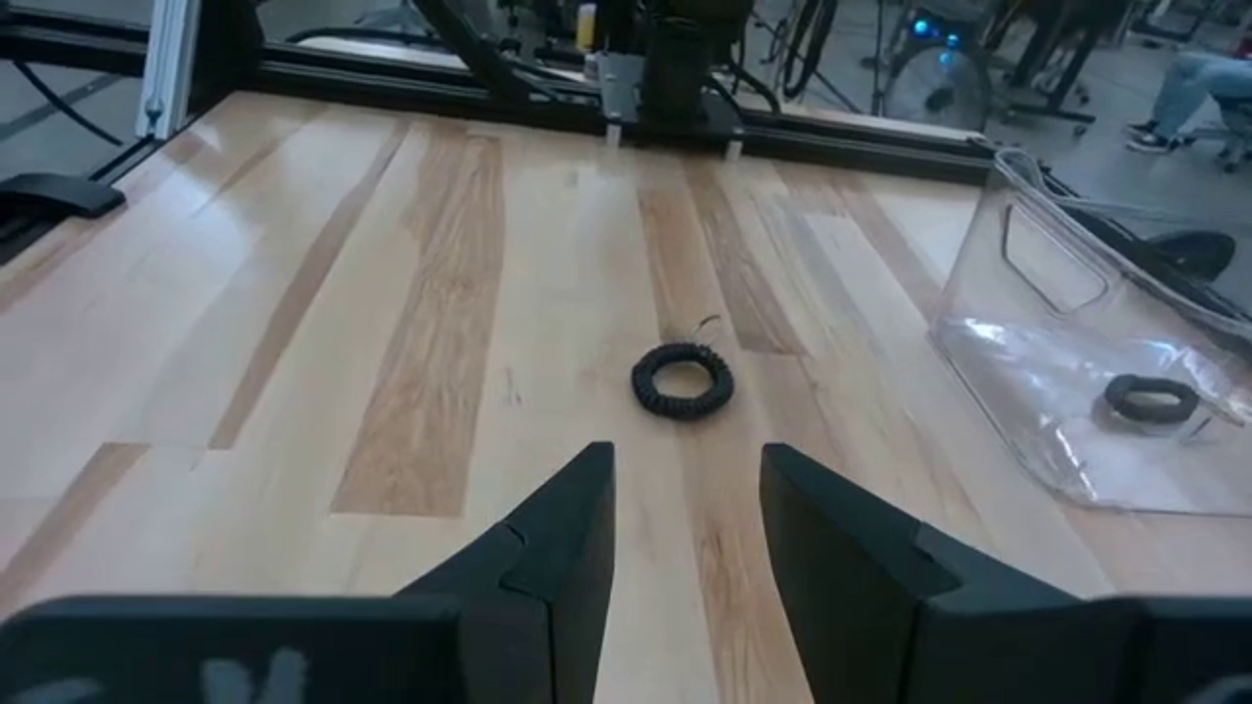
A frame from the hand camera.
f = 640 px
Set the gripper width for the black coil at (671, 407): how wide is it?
4.9 centimeters
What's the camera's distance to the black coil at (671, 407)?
28.8 centimeters
